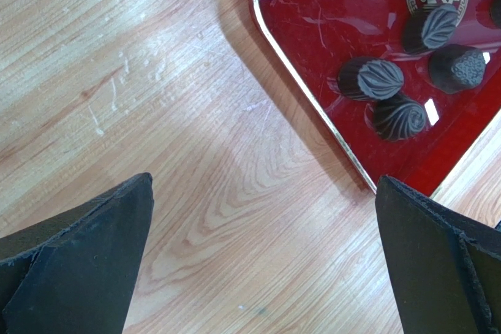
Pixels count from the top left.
Suppose you stand behind the camera facing the same way. Which shoulder, left or right, is the red tray at (332, 4) farther from?
Answer:
Left
In a list sorted by increasing x-coordinate, would an object exactly at the image centre come before or after the red tray at (332, 4)?
Answer:
Before
